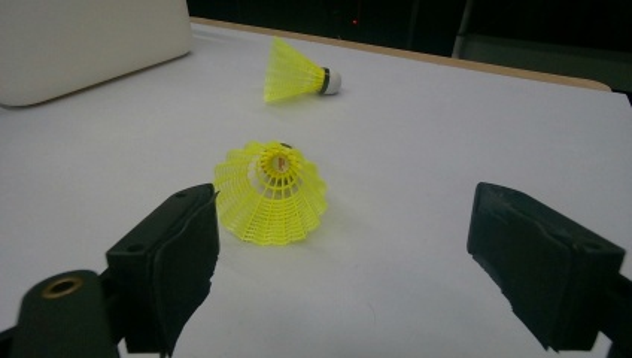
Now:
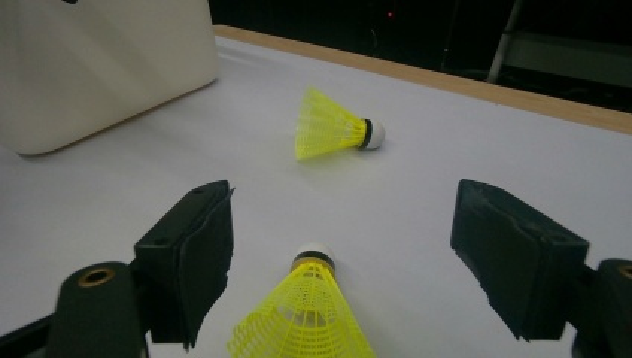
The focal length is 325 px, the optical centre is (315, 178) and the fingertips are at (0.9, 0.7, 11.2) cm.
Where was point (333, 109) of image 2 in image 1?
[296, 55]
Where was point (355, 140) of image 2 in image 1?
[316, 85]
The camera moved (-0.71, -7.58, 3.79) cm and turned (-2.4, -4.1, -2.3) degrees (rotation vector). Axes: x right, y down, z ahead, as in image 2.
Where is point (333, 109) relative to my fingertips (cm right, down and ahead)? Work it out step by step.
In image 1: (296, 55)
Lens distortion: small
With the camera's turn undone = (296, 55) rotated by (2.4, 4.1, 2.3) degrees = (324, 39)
Shift in y = 39 − 109 = -70 px
Pixels from centre = 39 − 178 = -139 px
Depth = (focal length × move down − pixels from centre × move ahead) / shift = (325 × (-7.58) − (-139) × 3.79) / (-70) = (-2463.5 − (-526.81)) / (-70) = -1936.69 / (-70) = 27.7 cm
Right of the camera = (x − centre x) × depth / focal length = (333 − 315) × 27.7 / 325 = 1.5 cm
Down from the camera = (y − centre y) × depth / focal length = (109 − 178) × 27.7 / 325 = -5.9 cm
From the fingertips = (right, down, depth) − fingertips = (1.5, -5.9, 27.7) − (0.9, 0.7, 11.2) = (0.6, -6.6, 16.5) cm
Between the fingers? no
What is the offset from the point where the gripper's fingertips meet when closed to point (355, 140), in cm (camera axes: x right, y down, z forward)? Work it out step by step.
In image 1: (316, 85)
Lens distortion: small
With the camera's turn undone = (316, 85) rotated by (2.4, 4.1, 2.3) degrees = (344, 70)
Shift in y = 70 − 140 = -70 px
Pixels from centre = 70 − 178 = -108 px
Depth = (focal length × move down − pixels from centre × move ahead) / shift = (325 × (-7.58) − (-108) × 3.79) / (-70) = (-2463.5 − (-409.32)) / (-70) = -2054.18 / (-70) = 29.3 cm
Right of the camera = (x − centre x) × depth / focal length = (355 − 315) × 29.3 / 325 = 3.6 cm
Down from the camera = (y − centre y) × depth / focal length = (140 − 178) × 29.3 / 325 = -3.4 cm
From the fingertips = (right, down, depth) − fingertips = (3.6, -3.4, 29.3) − (0.9, 0.7, 11.2) = (2.7, -4.1, 18.1) cm
Between the fingers? no
